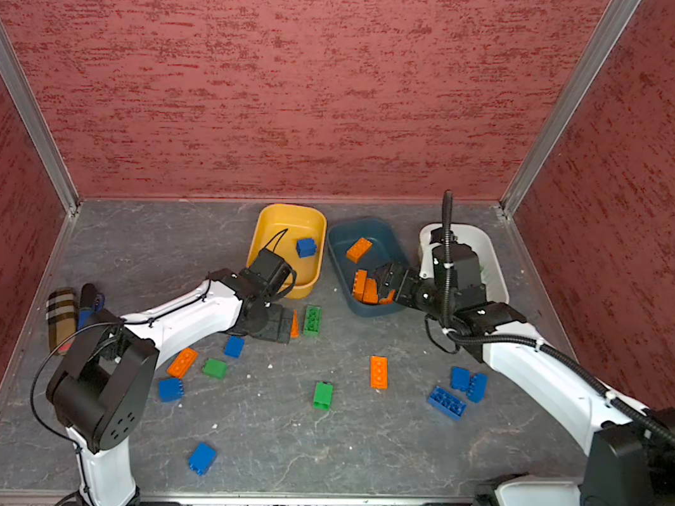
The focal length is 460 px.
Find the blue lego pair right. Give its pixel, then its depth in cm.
(475, 385), 89.7 cm
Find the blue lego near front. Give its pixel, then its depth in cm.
(202, 456), 83.3 cm
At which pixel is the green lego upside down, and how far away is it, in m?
(314, 314), 1.003 m
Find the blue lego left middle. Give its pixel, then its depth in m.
(170, 389), 0.889 m
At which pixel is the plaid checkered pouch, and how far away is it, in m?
(61, 307), 0.991 m
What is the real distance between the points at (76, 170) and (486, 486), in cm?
111.6
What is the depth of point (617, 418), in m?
0.453
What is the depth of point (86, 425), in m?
0.482
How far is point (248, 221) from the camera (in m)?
1.199
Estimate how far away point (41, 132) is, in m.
1.076
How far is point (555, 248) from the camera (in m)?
1.088
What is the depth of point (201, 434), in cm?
85.4
